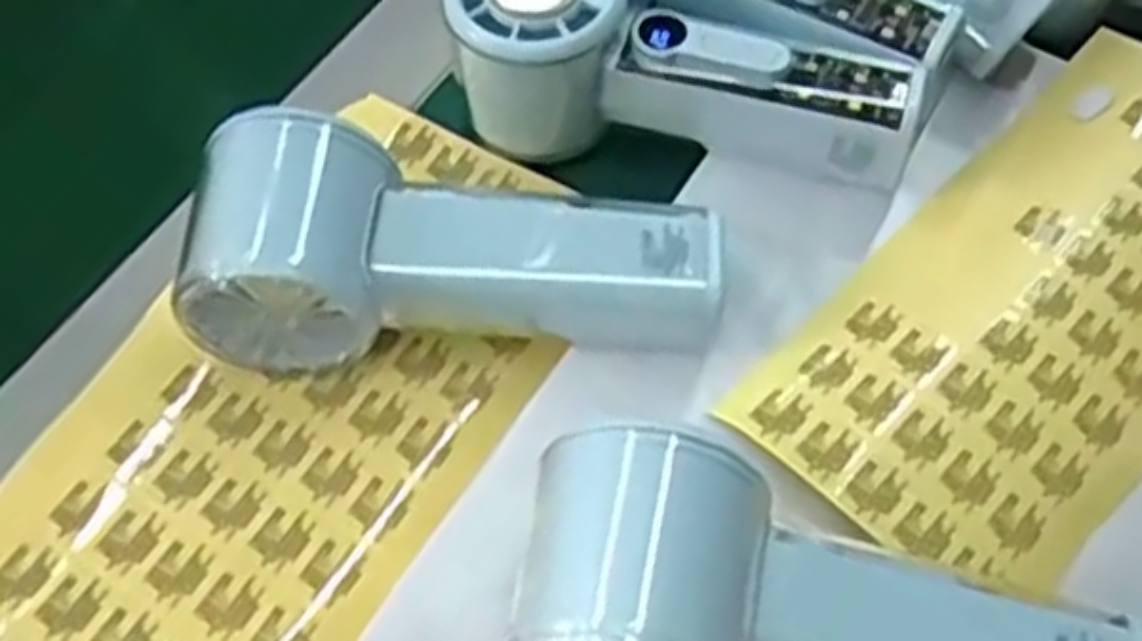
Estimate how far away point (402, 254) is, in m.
0.35
